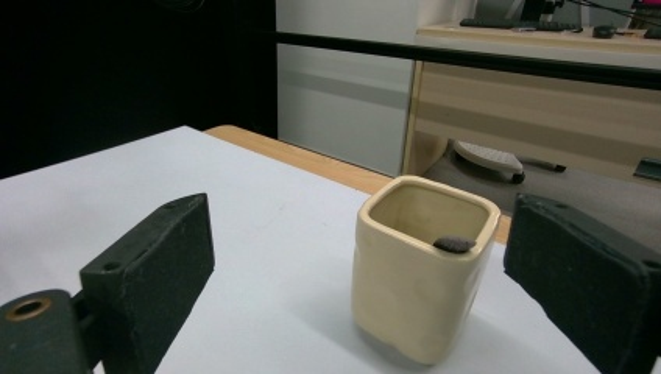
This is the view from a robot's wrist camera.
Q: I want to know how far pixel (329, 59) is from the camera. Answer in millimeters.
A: about 1607 millimeters
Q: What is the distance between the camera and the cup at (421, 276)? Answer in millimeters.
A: about 200 millimeters
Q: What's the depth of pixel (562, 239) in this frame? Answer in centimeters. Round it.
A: about 8 centimeters
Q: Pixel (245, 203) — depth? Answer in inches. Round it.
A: about 17 inches
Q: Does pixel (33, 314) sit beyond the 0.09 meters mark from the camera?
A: no
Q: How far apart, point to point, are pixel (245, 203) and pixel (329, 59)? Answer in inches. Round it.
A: about 53 inches
